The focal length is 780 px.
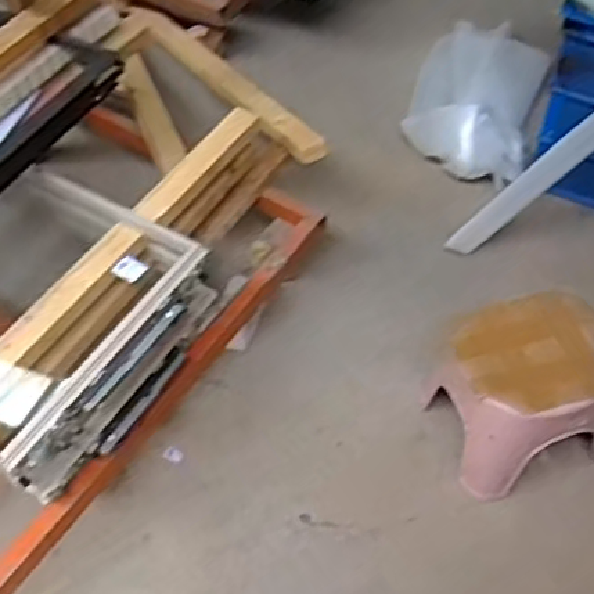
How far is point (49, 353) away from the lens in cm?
131.7

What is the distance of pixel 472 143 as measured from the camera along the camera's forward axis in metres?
1.908

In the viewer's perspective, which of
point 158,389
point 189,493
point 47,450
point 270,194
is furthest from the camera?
point 270,194

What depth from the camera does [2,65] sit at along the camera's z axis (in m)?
1.448

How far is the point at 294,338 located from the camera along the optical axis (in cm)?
171.4

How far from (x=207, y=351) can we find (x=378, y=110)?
0.913 m

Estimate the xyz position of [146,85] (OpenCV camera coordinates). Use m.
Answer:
(-0.386, -0.540, 2.033)

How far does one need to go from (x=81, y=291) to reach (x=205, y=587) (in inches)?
23.53

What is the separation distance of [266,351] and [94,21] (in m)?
0.747

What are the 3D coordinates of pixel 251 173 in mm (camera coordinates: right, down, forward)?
(-99, -266, 1709)

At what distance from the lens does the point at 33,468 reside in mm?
1239

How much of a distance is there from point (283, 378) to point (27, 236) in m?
0.697

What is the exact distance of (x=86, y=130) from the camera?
200.2 cm

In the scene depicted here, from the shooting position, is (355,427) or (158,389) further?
(355,427)

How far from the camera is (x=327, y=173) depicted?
203.6 centimetres

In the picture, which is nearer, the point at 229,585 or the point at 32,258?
the point at 229,585

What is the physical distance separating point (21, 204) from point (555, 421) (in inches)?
48.71

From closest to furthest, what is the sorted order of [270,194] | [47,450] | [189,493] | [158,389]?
[47,450]
[158,389]
[189,493]
[270,194]

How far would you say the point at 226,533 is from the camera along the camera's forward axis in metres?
1.540

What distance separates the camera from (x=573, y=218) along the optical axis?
6.433 ft

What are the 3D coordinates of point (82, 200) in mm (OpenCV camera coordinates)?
(-397, -178, 1464)

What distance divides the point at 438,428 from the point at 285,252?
0.498 meters

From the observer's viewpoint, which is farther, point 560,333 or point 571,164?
point 571,164
